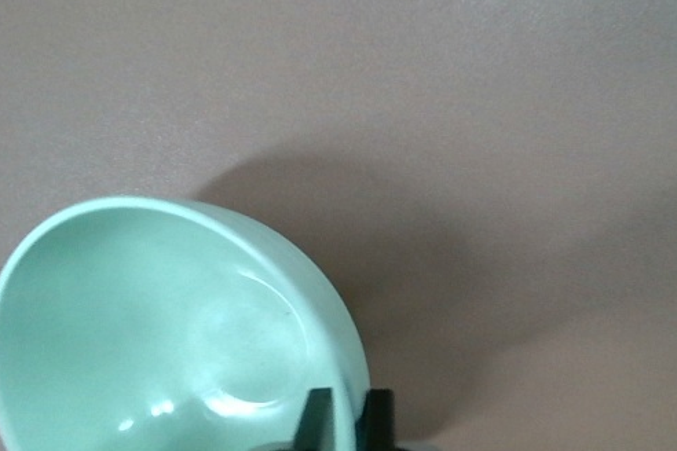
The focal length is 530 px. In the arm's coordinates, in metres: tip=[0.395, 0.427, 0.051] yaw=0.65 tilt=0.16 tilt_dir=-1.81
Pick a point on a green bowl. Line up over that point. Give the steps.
Green bowl: pixel (164, 333)
Spot straight below the gripper: (359, 386)
Error right in the picture ≈ -0.080 m
Error up in the picture ≈ 0.008 m
Picture right, in the arm's axes = (cos(yaw), sin(yaw)) = (cos(0.65), sin(0.65)) = (0.796, 0.605)
Picture up, in the arm's axes = (-sin(yaw), cos(yaw)) = (-0.605, 0.796)
Move = error right × picture right + error up × picture up = -0.080 × (0.796, 0.605) + 0.008 × (-0.605, 0.796) = (-0.069, -0.042) m
Goal = tip + move = (0.395, 0.427) + (-0.069, -0.042) = (0.326, 0.385) m
Length of the move = √((-0.069)² + (-0.042)²) = 0.081 m
Lined up before moving (within 0.02 m)? 0.081 ≥ 0.02, so no
